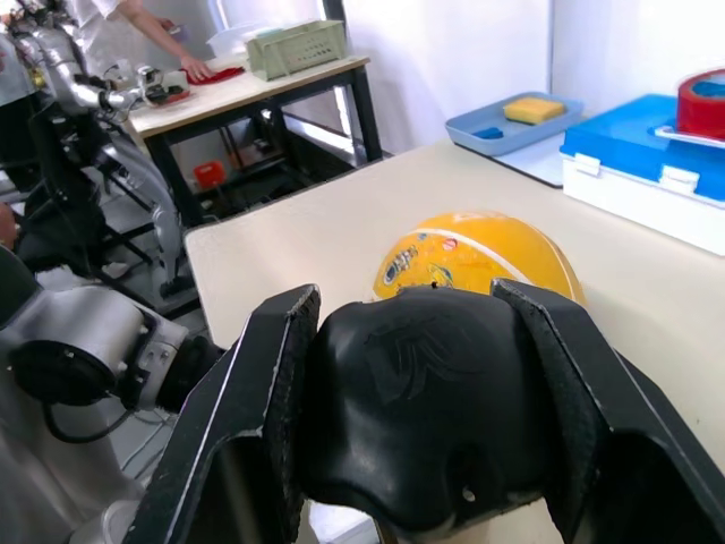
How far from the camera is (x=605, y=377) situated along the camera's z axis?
0.201ft

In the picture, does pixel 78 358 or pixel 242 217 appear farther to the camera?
pixel 242 217

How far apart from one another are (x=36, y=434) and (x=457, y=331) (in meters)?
0.424

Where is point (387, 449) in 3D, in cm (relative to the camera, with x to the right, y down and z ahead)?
(0.3, 2.6, 6.3)

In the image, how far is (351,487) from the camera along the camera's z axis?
6.3 cm

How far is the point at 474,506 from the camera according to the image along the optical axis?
6.0 cm

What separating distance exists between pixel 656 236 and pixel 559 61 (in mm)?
623

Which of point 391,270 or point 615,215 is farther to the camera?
point 615,215

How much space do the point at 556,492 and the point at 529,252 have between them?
0.263 metres

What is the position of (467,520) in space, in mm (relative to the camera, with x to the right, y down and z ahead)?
(14, 35, 60)

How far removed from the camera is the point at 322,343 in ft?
0.263

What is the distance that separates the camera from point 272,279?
2.069 ft

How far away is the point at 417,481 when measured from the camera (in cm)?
6.0

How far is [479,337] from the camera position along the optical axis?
0.243 ft

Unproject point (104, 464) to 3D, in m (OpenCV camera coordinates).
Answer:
(-0.259, 0.198, 0.436)

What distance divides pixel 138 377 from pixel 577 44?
1027 millimetres

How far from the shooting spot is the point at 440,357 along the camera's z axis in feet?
0.232

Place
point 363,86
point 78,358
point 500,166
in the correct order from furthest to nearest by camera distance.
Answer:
point 363,86, point 500,166, point 78,358

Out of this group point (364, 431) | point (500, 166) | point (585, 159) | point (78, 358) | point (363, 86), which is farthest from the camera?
point (363, 86)

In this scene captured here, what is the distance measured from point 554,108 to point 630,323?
52.8 cm

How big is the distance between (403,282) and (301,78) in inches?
51.12

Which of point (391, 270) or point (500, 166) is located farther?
point (500, 166)

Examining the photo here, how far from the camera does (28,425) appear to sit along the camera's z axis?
1.152 feet
